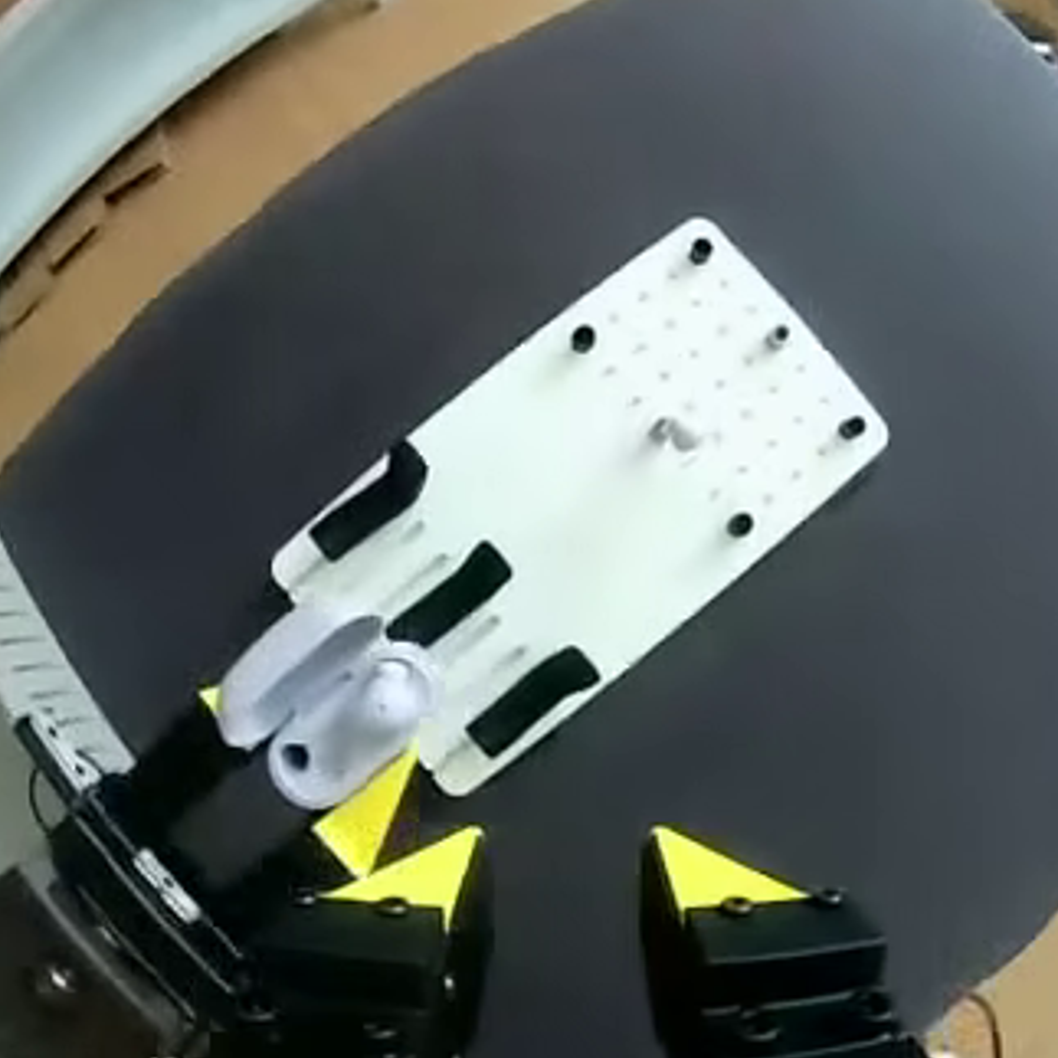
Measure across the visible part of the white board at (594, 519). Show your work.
Actual size ≈ 15.7 cm
Opposite edges: (478, 381), (680, 622)
Size in pixels = √((680 − 478)² + (622 − 381)²) = 314 px
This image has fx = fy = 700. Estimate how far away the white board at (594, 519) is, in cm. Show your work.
Distance = focal length × actual size / size in pixels = 700 × 15.7 / 314 = 35.0 cm
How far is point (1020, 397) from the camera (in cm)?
34.5
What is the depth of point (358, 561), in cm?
33.5
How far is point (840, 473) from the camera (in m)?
0.339
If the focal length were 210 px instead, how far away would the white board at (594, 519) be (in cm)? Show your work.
Distance = focal length × actual size / size in pixels = 210 × 15.7 / 314 = 10.5 cm
